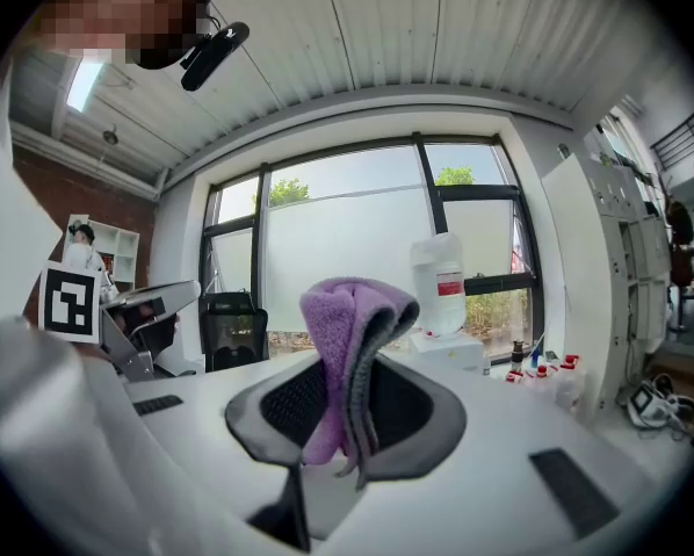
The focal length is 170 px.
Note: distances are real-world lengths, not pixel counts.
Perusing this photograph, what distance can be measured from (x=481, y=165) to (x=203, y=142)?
306.6 cm

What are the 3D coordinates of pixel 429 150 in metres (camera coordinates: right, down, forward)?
(0.814, -1.234, 1.359)

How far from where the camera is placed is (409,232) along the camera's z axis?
4.475 ft

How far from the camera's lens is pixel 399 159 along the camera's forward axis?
141.4 centimetres

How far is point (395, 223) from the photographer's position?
139.2 centimetres

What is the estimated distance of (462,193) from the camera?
4.001 ft

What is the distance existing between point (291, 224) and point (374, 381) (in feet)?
5.600

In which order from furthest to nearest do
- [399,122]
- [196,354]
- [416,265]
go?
[196,354]
[399,122]
[416,265]

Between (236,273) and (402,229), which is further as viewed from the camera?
(236,273)

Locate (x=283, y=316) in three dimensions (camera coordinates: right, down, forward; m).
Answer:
(-0.594, 0.365, 1.584)

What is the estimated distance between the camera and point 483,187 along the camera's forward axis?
1.172m

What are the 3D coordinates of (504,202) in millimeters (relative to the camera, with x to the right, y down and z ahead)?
(1432, -662, 1179)

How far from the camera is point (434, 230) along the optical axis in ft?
4.134

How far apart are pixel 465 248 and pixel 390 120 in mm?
1297

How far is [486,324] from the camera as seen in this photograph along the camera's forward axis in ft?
4.034

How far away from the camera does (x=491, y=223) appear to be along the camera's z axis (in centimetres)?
122.0

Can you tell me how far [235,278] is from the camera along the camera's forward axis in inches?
69.25

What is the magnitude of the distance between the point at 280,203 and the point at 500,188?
7.013 feet

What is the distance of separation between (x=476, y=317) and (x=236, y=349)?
189.1cm

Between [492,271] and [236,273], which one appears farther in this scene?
[236,273]

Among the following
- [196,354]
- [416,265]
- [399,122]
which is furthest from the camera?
[196,354]

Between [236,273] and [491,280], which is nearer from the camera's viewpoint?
[491,280]

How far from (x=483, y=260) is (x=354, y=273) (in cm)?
110.7
